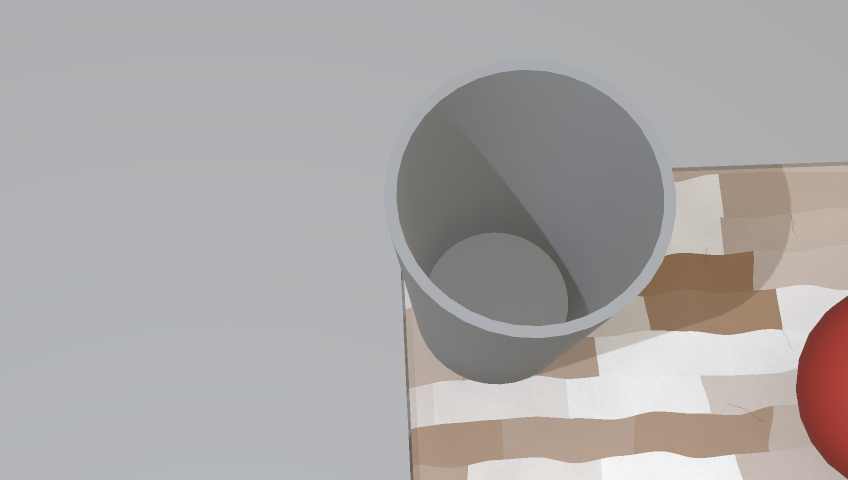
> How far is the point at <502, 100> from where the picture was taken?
433 mm
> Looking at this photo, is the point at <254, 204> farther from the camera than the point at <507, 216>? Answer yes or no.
yes
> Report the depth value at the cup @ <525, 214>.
504 mm
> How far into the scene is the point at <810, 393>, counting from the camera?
476 mm
